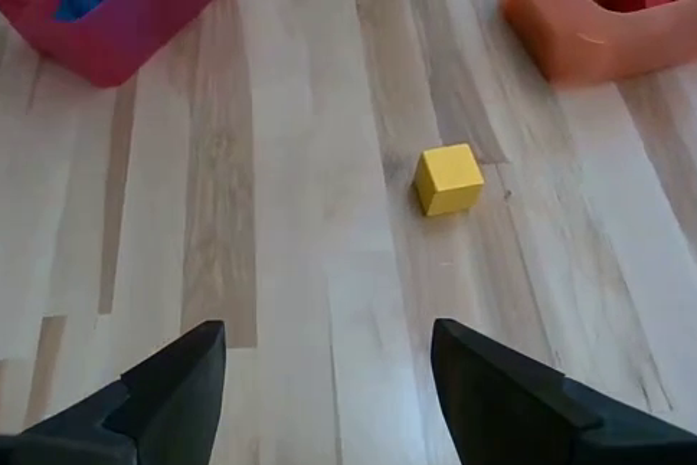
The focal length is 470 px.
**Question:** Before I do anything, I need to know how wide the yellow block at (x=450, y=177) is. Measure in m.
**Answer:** Best guess: 0.038m.

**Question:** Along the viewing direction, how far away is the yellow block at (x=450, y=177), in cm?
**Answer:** Around 27.5cm.

